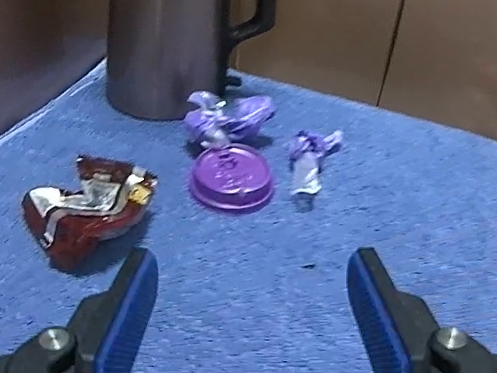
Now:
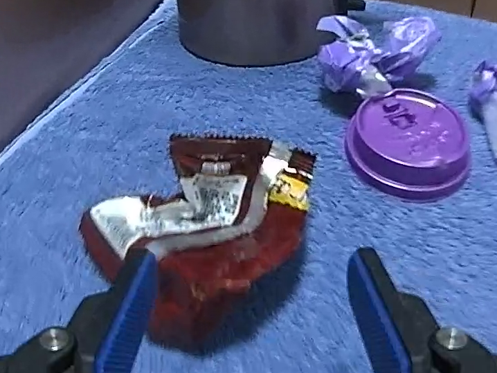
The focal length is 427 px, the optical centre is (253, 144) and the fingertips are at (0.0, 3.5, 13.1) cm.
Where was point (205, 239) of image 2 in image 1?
[89, 213]
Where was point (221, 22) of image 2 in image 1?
[131, 86]
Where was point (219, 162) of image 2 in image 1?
[104, 173]
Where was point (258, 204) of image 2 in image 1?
[122, 200]
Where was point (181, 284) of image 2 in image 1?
[72, 231]
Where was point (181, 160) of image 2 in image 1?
[83, 171]
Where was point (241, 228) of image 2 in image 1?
[110, 212]
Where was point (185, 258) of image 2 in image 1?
[75, 220]
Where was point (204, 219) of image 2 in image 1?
[93, 206]
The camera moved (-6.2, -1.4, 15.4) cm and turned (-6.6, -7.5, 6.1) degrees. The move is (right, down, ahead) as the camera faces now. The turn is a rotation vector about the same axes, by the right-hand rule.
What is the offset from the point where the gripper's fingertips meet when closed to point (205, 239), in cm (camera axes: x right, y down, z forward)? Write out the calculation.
Match in image 1: (89, 213)
Lens distortion: too large to triangulate
Estimated depth ~ 17.8 cm
Right of the camera = (x - centre x) * depth / focal length = (205 - 253) * 17.8 / 427 = -2.0 cm
Down from the camera = (y - centre y) * depth / focal length = (239 - 144) * 17.8 / 427 = 4.0 cm
Offset = (right, down, depth) - fingertips = (-2.0, 4.0, 17.8) - (0.0, 3.5, 13.1) = (-2.0, 0.5, 4.7) cm
Would closing now pinch that exact spot? no
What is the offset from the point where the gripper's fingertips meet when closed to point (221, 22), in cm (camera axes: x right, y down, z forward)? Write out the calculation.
Match in image 1: (131, 86)
Lens distortion: too large to triangulate
Estimated depth ~ 32.8 cm
Right of the camera ~ -2.5 cm
Down from the camera ~ -9.7 cm
Offset = (right, down, depth) - fingertips = (-2.5, -9.7, 32.8) - (0.0, 3.5, 13.1) = (-2.5, -13.2, 19.7) cm
Would closing now pinch that exact spot? no
